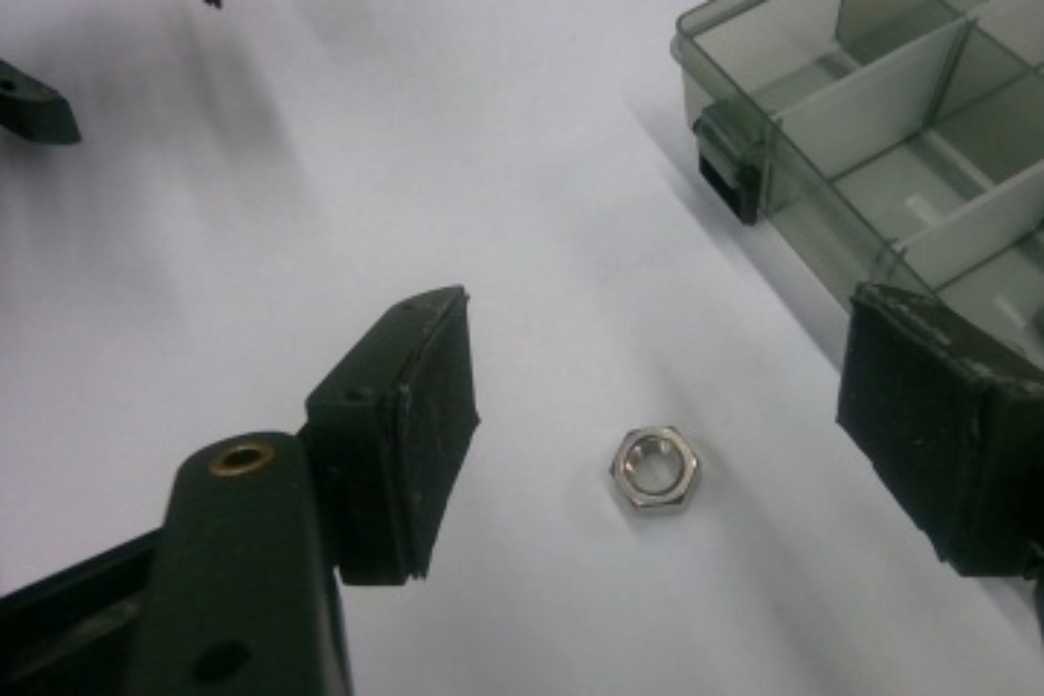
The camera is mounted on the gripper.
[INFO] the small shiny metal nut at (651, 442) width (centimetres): 2.2
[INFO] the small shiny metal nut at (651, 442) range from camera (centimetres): 16.7
